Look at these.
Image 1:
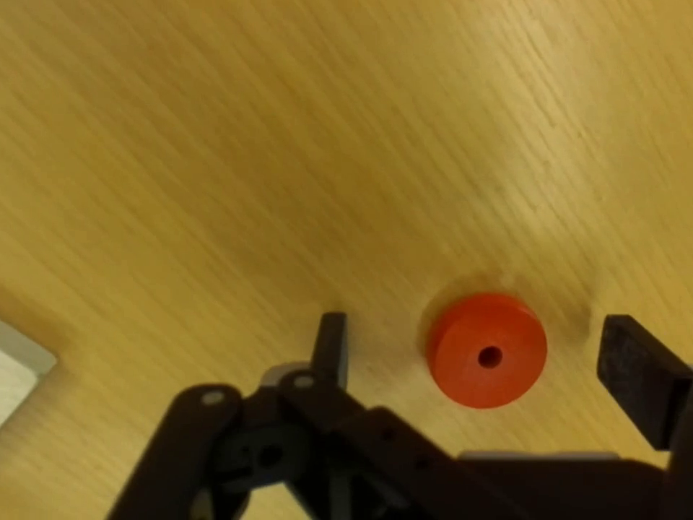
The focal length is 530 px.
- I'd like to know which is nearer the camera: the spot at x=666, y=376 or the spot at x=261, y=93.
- The spot at x=666, y=376
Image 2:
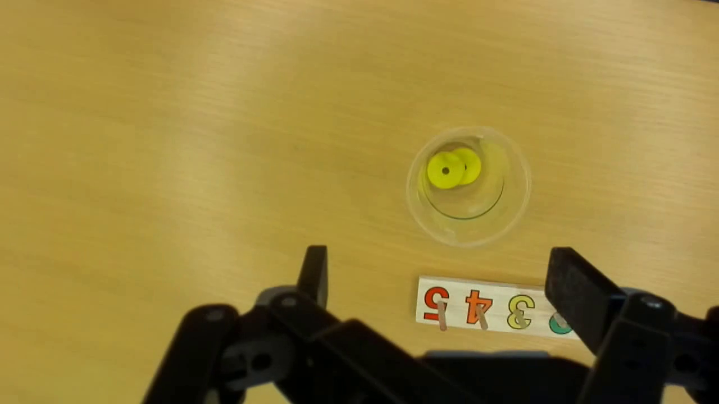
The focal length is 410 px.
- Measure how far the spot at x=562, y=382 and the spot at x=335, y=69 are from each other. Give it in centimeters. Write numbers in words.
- Thirty-eight centimetres
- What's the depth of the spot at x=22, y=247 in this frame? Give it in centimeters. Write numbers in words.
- Fifty-three centimetres
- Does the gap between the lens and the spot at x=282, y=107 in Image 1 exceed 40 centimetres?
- Nope
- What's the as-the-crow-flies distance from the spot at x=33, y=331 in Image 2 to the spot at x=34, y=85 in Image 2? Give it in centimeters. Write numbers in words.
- Thirty-three centimetres
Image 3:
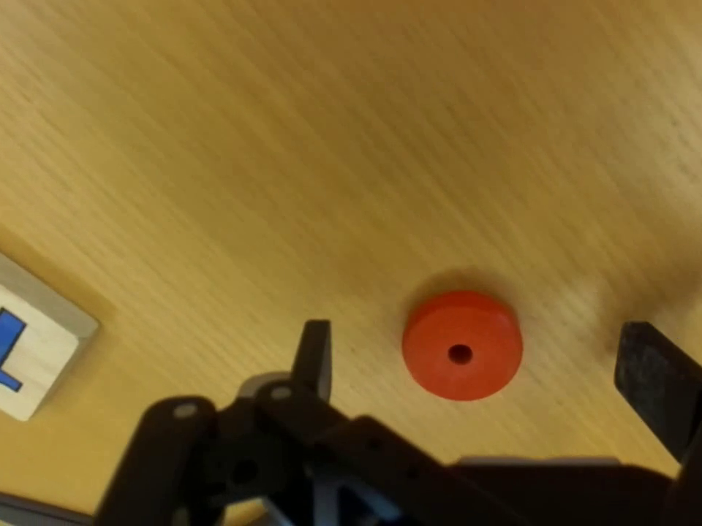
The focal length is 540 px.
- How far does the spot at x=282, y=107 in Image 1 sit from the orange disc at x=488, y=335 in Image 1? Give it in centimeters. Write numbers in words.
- Nine centimetres
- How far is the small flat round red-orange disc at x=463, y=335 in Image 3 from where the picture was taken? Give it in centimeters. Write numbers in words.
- Sixteen centimetres
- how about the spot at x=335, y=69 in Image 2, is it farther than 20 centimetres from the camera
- Yep
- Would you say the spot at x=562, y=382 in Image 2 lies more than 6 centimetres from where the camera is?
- Yep
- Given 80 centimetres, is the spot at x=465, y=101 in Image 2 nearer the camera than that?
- Yep
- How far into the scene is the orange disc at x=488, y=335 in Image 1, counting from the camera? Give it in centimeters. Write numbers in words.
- Sixteen centimetres
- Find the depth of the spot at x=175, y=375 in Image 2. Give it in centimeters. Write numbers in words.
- Nine centimetres
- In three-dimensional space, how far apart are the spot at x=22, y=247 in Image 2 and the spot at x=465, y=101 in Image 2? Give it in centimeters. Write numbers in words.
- Fifty-eight centimetres
